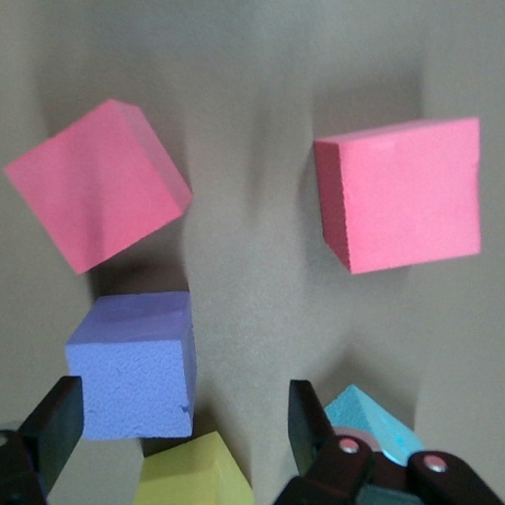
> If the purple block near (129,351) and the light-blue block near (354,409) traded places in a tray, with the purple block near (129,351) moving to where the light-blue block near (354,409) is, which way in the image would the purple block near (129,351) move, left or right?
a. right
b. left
a
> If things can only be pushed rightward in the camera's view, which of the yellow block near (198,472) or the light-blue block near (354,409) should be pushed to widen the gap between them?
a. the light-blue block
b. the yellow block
a
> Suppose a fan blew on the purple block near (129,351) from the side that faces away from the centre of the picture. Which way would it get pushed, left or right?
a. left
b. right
b
